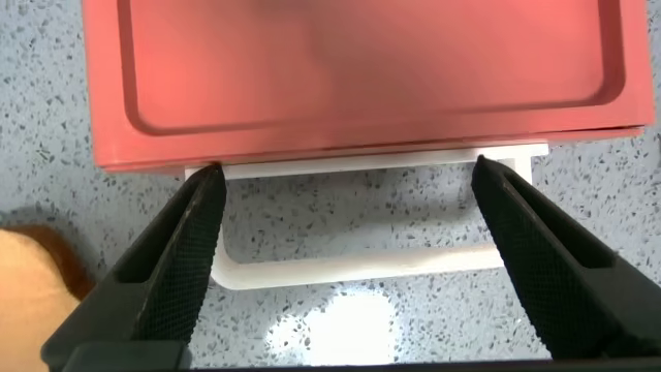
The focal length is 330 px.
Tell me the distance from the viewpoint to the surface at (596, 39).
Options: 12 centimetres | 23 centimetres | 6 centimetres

12 centimetres

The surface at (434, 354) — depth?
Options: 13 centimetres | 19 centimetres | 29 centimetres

19 centimetres

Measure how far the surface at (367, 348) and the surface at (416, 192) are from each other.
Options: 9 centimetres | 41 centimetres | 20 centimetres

9 centimetres

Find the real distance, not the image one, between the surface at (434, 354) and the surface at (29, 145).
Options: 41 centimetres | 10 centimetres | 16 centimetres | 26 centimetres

26 centimetres

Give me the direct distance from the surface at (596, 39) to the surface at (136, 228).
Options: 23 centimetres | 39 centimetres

23 centimetres

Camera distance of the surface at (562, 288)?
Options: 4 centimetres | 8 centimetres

8 centimetres

